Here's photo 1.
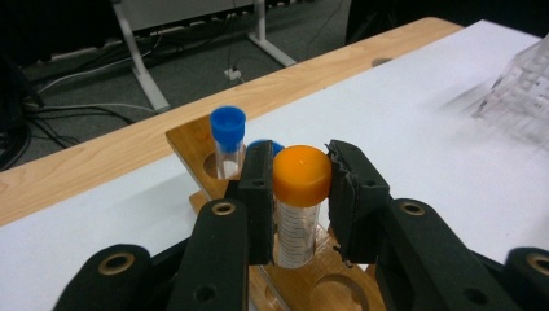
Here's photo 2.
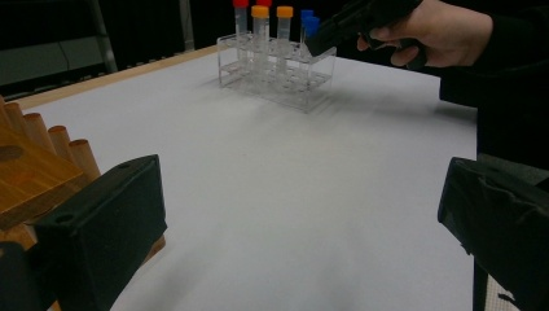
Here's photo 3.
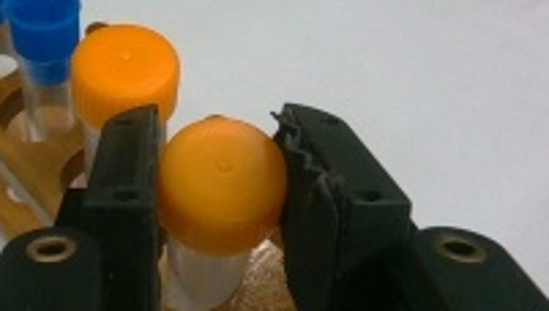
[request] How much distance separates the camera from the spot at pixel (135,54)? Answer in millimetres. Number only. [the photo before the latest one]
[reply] 2275
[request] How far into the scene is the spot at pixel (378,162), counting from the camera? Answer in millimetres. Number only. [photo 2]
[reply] 297
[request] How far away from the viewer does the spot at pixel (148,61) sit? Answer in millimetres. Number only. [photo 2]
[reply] 2399
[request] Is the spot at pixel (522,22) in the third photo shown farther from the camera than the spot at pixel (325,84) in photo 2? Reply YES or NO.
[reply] NO
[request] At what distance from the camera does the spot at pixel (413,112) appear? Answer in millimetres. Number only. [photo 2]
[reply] 403
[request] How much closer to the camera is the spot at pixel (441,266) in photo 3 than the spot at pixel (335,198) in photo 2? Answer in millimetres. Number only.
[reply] 175
